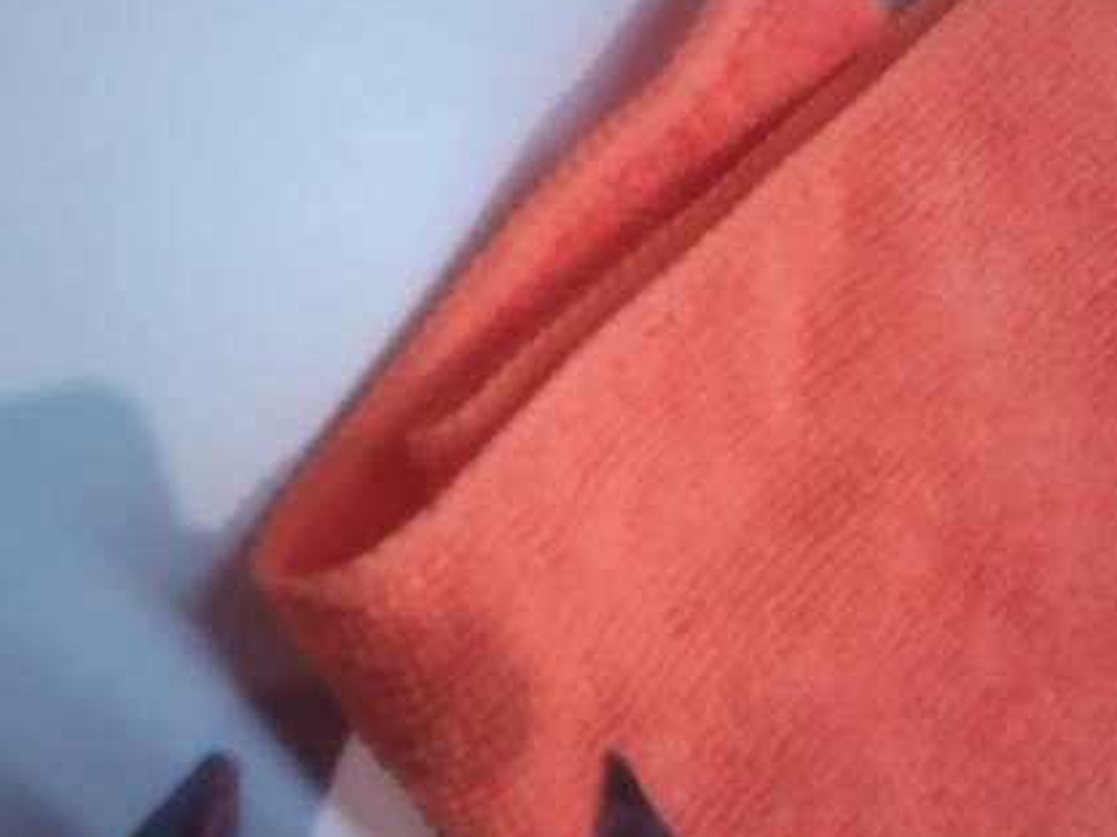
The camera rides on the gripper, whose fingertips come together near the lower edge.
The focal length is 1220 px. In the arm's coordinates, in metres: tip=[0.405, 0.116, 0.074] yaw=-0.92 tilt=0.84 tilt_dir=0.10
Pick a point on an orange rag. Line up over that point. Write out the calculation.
Orange rag: at (873, 460)
Going straight down, the gripper lands at: (255, 728)
Gap right in the picture ≈ 0.074 m
Gap up in the picture ≈ 0.031 m
Picture right, in the arm's axes = (cos(yaw), sin(yaw)) = (cos(-0.92), sin(-0.92)) = (0.606, -0.796)
Picture up, in the arm's axes = (-sin(yaw), cos(yaw)) = (0.796, 0.606)
Move = gap right * picture right + gap up * picture up = 0.074 * (0.606, -0.796) + 0.031 * (0.796, 0.606) = (0.070, -0.040) m
New position = tip + move = (0.405, 0.116) + (0.070, -0.040) = (0.475, 0.076) m
Distance to move = sqrt(0.070^2 + (-0.040)^2) = 0.081 m
Lined up already (within 0.02 m)? 0.081 >= 0.02, so no
